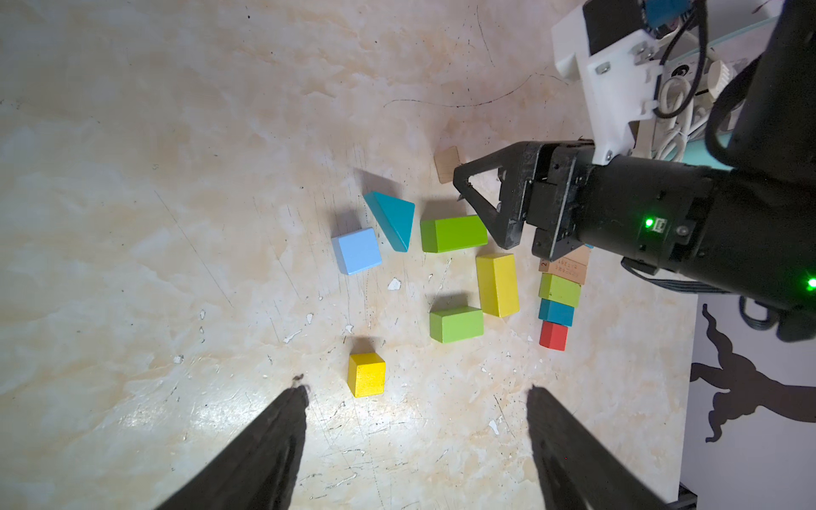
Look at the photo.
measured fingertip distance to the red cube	0.32 m
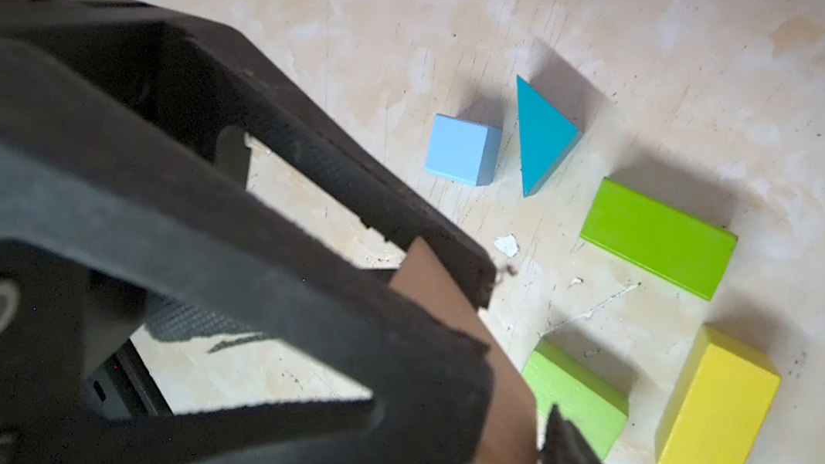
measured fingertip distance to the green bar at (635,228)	0.17 m
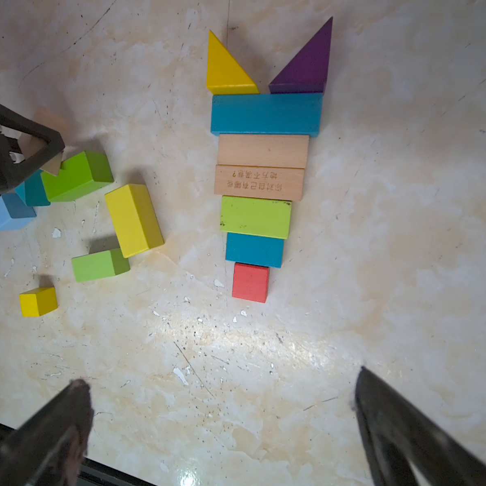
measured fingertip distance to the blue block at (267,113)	0.20 m
